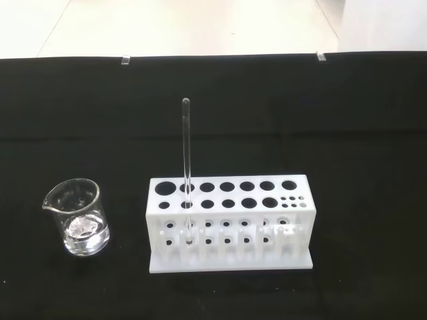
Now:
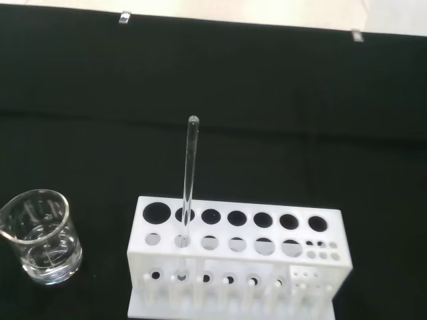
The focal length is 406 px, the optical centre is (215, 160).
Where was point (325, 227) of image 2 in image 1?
[295, 186]
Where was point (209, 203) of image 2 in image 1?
[205, 178]
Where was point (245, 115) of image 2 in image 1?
[231, 124]
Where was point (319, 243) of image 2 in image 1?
[290, 198]
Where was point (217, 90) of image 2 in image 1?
[206, 107]
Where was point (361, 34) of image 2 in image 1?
[324, 55]
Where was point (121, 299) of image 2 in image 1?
[143, 261]
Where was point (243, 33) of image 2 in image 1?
[225, 63]
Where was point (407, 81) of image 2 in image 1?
[364, 87]
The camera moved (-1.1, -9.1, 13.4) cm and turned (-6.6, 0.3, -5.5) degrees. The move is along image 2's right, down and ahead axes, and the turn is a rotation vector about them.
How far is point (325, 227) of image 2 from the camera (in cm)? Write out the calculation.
Match in image 1: (295, 186)
Lens distortion: small
With the camera's turn undone = (295, 186) rotated by (6.6, -0.3, 5.5) degrees = (292, 147)
Disparity in y = 147 - 227 = -80 px
Pixels from centre = 147 - 160 = -13 px
Depth = (focal length * move down - pixels from centre * move ahead) / disparity = (406 * (-9.1) - (-13) * 13.4) / (-80) = (-3694.6 - (-174.2)) / (-80) = -3520.4 / (-80) = 44.0 cm
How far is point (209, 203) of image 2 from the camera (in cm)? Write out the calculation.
Match in image 1: (205, 178)
Lens distortion: small
With the camera's turn undone = (205, 178) rotated by (6.6, -0.3, 5.5) degrees = (203, 130)
Disparity in y = 130 - 203 = -73 px
Pixels from centre = 130 - 160 = -30 px
Depth = (focal length * move down - pixels from centre * move ahead) / disparity = (406 * (-9.1) - (-30) * 13.4) / (-73) = (-3694.6 - (-402)) / (-73) = -3292.6 / (-73) = 45.1 cm
